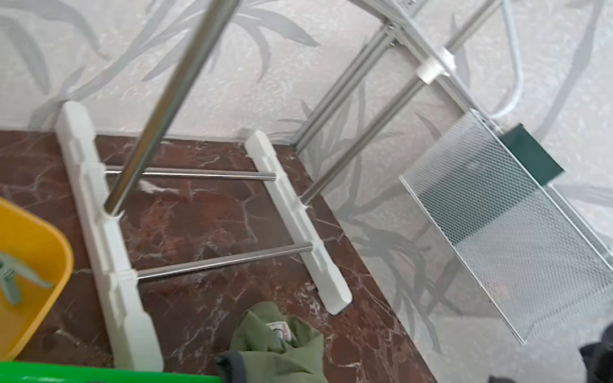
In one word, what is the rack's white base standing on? Floor
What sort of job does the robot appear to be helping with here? It seems to be tidying or hanging up laundry around a metal rack.
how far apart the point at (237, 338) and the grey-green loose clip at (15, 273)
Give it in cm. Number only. 26.6
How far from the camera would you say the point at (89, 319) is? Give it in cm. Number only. 42.8
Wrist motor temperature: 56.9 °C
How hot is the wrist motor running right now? The wrist motor is at 56.9 °C.
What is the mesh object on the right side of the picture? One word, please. Basket
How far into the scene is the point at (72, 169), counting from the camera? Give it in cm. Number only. 50.8
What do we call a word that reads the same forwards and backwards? A word that reads the same both ways is called a palindrome.
